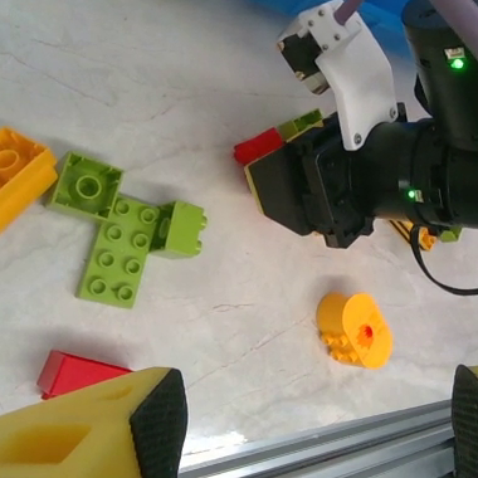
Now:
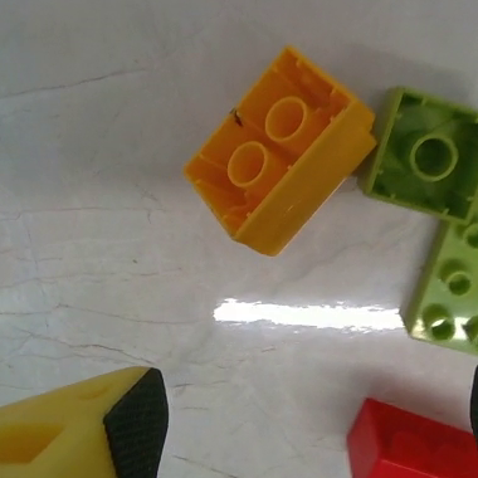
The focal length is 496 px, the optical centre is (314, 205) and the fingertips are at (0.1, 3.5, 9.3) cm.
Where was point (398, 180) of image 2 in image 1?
[68, 201]
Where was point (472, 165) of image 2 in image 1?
[109, 191]
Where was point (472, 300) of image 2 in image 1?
[115, 271]
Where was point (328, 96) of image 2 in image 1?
[31, 149]
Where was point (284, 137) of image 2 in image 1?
[3, 168]
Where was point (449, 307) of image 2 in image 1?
[102, 276]
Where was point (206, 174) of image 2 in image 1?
out of view
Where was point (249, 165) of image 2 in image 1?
out of view
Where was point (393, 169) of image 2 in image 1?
[65, 196]
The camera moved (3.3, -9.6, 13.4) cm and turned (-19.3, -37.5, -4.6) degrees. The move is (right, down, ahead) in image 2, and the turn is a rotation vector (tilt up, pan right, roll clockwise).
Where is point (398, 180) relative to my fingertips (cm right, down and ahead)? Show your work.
In image 1: (68, 201)
Lens distortion: small
Without the rotation = (68, 201) rotated by (19.3, 37.5, 4.6) degrees = (418, 23)
Shift in y = 23 - 180 = -157 px
Pixels from centre = 23 - 205 = -182 px
Depth = (focal length * move down - pixels from centre * move ahead) / shift = (496 * (-9.6) - (-182) * 13.4) / (-157) = (-4761.6 - (-2438.8)) / (-157) = -2322.8 / (-157) = 14.8 cm
Right of the camera = (x - centre x) * depth / focal length = (398 - 314) * 14.8 / 496 = 2.5 cm
Down from the camera = (y - centre y) * depth / focal length = (180 - 205) * 14.8 / 496 = -0.7 cm
From the fingertips = (right, down, depth) - fingertips = (2.5, -0.7, 14.8) - (0.1, 3.5, 9.3) = (2.4, -4.2, 5.5) cm
Between the fingers? no
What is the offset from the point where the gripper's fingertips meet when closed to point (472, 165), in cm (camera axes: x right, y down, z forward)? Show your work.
In image 1: (109, 191)
Lens distortion: small
Without the rotation = (109, 191) rotated by (19.3, 37.5, 4.6) degrees = (457, 10)
Shift in y = 10 - 165 = -155 px
Pixels from centre = 10 - 205 = -195 px
Depth = (focal length * move down - pixels from centre * move ahead) / shift = (496 * (-9.6) - (-195) * 13.4) / (-155) = (-4761.6 - (-2613)) / (-155) = -2148.6 / (-155) = 13.9 cm
Right of the camera = (x - centre x) * depth / focal length = (472 - 314) * 13.9 / 496 = 4.4 cm
Down from the camera = (y - centre y) * depth / focal length = (165 - 205) * 13.9 / 496 = -1.1 cm
From the fingertips = (right, down, depth) - fingertips = (4.4, -1.1, 13.9) - (0.1, 3.5, 9.3) = (4.3, -4.6, 4.6) cm
Between the fingers? no
